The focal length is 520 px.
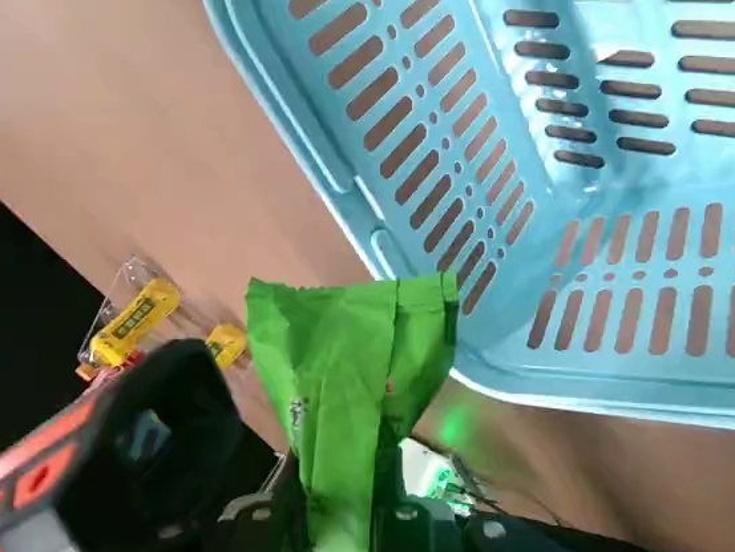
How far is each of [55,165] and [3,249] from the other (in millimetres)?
363

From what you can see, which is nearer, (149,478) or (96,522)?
(96,522)

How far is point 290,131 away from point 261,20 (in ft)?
0.158

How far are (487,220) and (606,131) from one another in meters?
0.104

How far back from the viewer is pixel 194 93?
1.849ft

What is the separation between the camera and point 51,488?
0.145m

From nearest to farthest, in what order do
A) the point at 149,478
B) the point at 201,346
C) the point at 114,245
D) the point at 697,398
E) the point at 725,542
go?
the point at 149,478, the point at 201,346, the point at 697,398, the point at 725,542, the point at 114,245

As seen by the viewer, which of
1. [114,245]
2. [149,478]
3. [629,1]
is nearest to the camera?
[149,478]

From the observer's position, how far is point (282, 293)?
0.142 m

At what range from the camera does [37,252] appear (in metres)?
1.134

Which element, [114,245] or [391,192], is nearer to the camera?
[391,192]

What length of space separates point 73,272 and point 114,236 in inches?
12.04

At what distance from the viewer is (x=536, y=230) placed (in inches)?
15.30

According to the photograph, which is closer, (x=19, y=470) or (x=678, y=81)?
(x=19, y=470)

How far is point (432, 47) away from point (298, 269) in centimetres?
44.0

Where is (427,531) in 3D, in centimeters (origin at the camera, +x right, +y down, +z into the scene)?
(1.2, 5.1, 10.0)

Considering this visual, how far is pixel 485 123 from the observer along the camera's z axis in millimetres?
355

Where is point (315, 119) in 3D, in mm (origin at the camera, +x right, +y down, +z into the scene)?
(-25, -76, 253)

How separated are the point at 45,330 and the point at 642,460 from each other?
1158 mm

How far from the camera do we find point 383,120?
0.284 metres

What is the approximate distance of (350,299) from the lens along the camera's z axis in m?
0.139

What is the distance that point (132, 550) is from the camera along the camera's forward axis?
9.6 centimetres

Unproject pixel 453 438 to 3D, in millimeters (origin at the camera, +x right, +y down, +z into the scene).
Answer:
(141, 264, 829)
